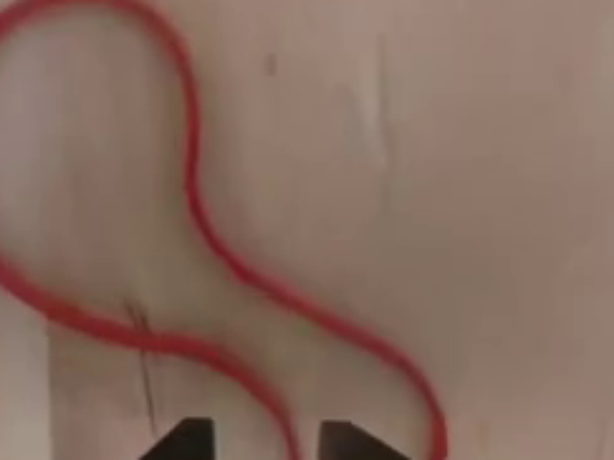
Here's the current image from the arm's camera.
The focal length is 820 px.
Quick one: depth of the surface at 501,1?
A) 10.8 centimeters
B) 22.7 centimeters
A)
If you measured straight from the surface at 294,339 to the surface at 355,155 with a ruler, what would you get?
2.7 centimeters.
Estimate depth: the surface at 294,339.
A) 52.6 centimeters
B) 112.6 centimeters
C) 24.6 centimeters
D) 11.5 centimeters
D)
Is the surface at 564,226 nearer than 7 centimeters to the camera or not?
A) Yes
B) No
B)
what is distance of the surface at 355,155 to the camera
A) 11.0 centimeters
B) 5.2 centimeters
A)
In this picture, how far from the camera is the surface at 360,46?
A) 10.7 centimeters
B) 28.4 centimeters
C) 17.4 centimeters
A)
